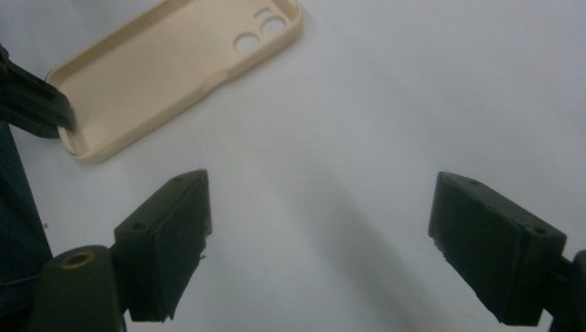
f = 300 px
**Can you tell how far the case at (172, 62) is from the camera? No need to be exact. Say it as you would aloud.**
twenty-one centimetres

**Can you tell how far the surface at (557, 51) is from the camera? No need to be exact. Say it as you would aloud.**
seventeen centimetres

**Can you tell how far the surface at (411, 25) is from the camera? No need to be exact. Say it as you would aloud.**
nineteen centimetres

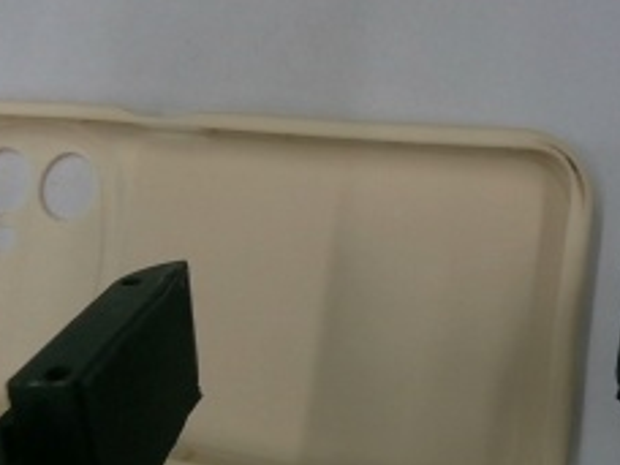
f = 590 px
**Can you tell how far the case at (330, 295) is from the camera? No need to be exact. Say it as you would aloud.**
fourteen centimetres

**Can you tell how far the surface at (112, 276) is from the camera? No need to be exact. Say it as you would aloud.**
sixteen centimetres

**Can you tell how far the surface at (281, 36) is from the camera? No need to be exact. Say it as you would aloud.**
fifteen centimetres

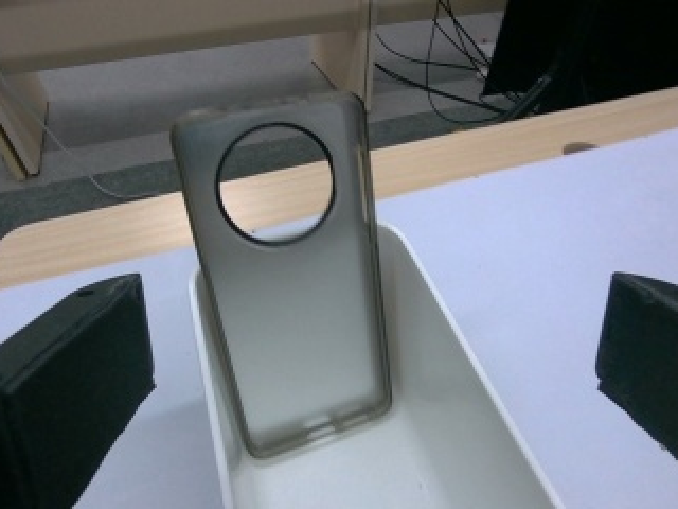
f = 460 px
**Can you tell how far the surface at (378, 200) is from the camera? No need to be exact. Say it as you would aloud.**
thirty-eight centimetres

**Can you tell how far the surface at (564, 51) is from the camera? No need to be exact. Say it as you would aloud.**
one hundred thirty-three centimetres

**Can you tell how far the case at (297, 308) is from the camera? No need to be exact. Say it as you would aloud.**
twenty-one centimetres

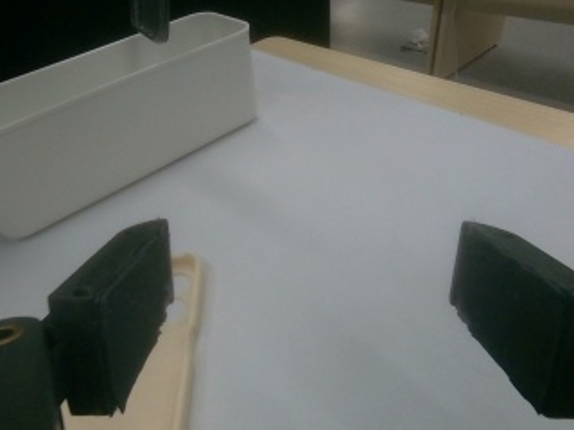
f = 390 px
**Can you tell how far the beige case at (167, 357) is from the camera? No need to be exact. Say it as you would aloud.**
twenty-three centimetres

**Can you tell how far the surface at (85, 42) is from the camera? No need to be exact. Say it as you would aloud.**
eighty-six centimetres

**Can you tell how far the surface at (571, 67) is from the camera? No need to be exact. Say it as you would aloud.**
one hundred seventy-seven centimetres

